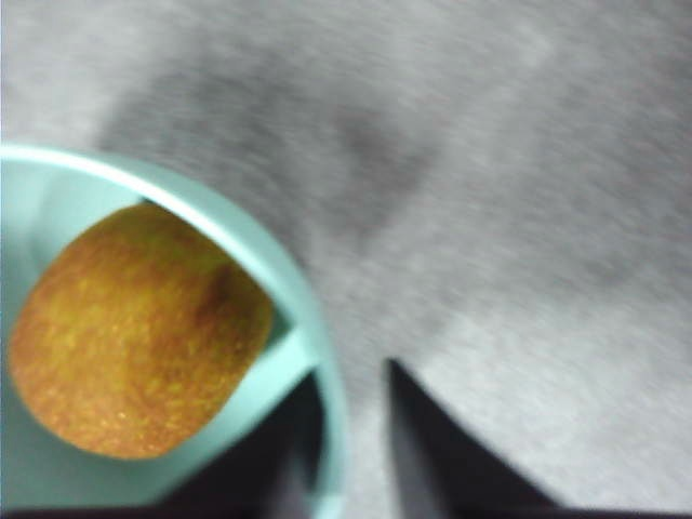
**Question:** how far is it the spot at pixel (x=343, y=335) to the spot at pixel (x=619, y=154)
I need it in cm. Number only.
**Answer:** 9.1

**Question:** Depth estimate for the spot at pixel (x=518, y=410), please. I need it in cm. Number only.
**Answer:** 15.1

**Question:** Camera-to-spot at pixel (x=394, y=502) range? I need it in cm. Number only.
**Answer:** 17.2

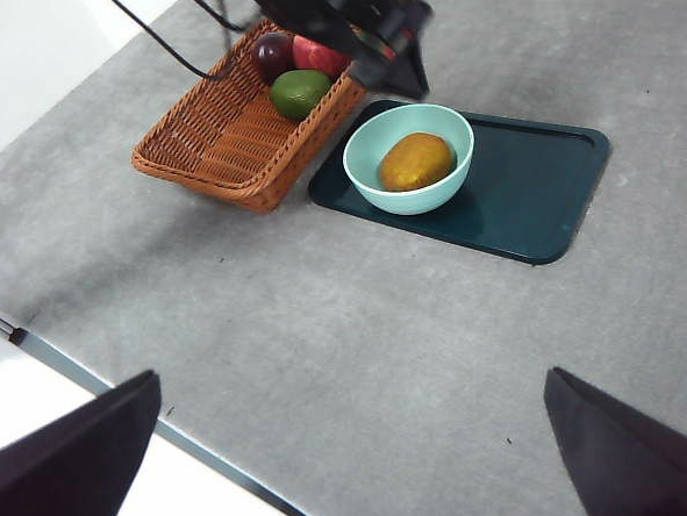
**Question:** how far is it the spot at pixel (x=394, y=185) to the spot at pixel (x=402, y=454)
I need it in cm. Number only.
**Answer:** 23.3

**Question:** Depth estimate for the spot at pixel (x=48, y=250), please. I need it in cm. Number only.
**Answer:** 62.4

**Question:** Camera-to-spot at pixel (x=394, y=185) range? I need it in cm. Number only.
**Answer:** 48.0

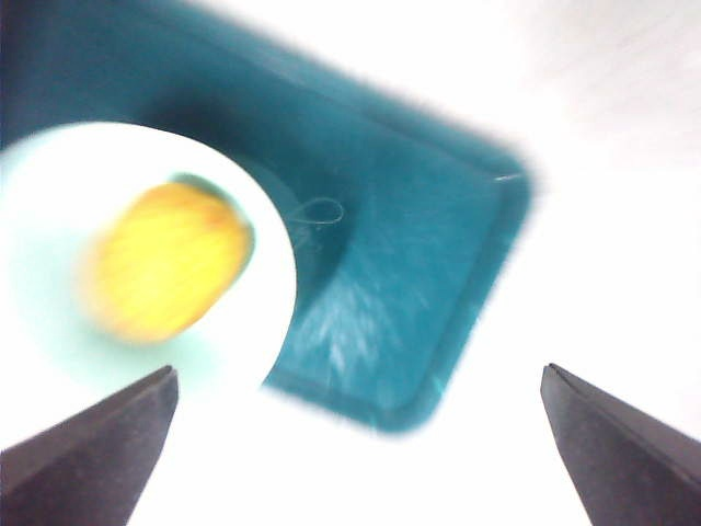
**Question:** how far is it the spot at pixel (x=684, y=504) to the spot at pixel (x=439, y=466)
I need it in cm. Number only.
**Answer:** 21.2

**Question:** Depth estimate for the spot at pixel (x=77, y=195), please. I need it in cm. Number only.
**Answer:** 20.2

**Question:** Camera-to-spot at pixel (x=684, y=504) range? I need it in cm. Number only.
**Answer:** 7.6

